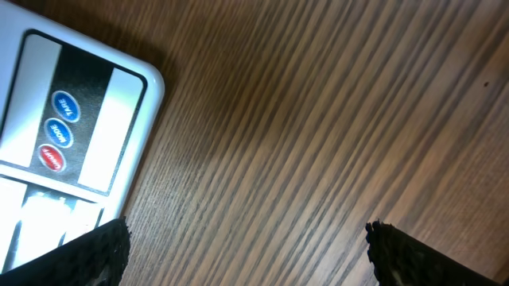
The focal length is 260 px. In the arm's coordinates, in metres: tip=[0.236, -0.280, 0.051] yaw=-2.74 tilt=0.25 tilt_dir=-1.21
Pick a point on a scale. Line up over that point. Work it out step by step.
Scale: at (82, 91)
Where the gripper would land: (252, 179)
Error right in the image ≈ -0.082 m
Error up in the image ≈ 0.051 m
Image right, in the arm's axes = (cos(yaw), sin(yaw)) = (cos(-2.74), sin(-2.74)) = (-0.920, -0.391)
Image up, in the arm's axes = (-sin(yaw), cos(yaw)) = (0.391, -0.920)
Move = error right · image right + error up · image up = -0.082 · (-0.920, -0.391) + 0.051 · (0.391, -0.920) = (0.095, -0.015) m
New position = tip + move = (0.236, -0.280) + (0.095, -0.015) = (0.331, -0.295) m
Length of the move = √(0.095² + (-0.015)²) = 0.096 m
Lined up before moving (within 0.02 m)? 0.096 ≥ 0.02, so no
